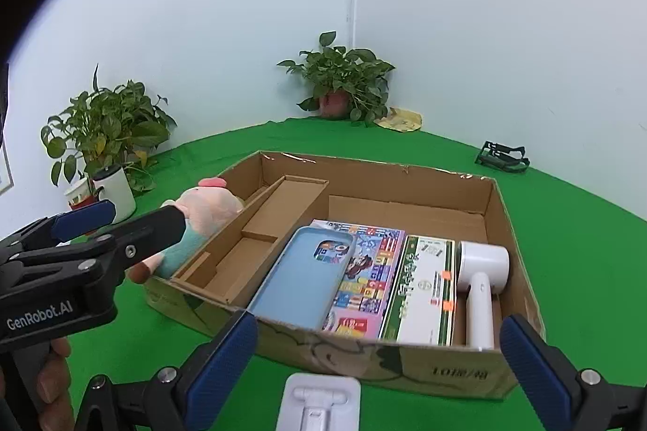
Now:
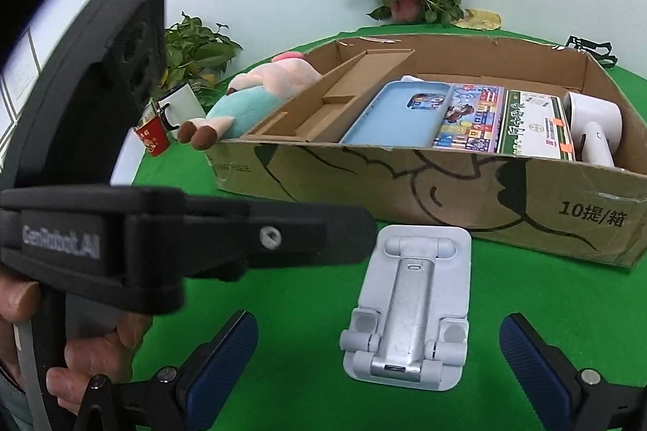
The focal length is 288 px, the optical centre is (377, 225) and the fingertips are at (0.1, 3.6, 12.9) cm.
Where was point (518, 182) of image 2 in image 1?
[394, 357]
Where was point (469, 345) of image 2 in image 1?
out of view
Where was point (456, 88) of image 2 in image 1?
[360, 233]
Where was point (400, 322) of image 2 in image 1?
out of view
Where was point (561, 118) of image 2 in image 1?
[451, 269]
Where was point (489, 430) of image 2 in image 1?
out of view
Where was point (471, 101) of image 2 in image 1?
[371, 251]
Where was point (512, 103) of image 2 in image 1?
[408, 253]
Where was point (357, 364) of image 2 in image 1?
out of view
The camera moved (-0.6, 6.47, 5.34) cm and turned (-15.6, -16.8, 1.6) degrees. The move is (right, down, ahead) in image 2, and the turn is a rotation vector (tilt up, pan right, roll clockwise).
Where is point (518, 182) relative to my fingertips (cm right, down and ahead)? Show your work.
Match in image 1: (394, 357)
Lens distortion: too large to triangulate
Estimated depth ~ 14.4 cm
Right of the camera ~ 7.7 cm
Down from the camera ~ -2.4 cm
Offset = (right, down, depth) - fingertips = (7.7, -2.4, 14.4) - (0.1, 3.6, 12.9) = (7.6, -6.0, 1.5) cm
Between the fingers? no
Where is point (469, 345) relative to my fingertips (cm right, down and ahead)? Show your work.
Match in image 1: out of view, so can't triangulate
Estimated depth ~ 14.8 cm
Right of the camera ~ 5.2 cm
Down from the camera ~ 6.8 cm
Offset = (right, down, depth) - fingertips = (5.2, 6.8, 14.8) - (0.1, 3.6, 12.9) = (5.1, 3.2, 1.9) cm
Between the fingers? no
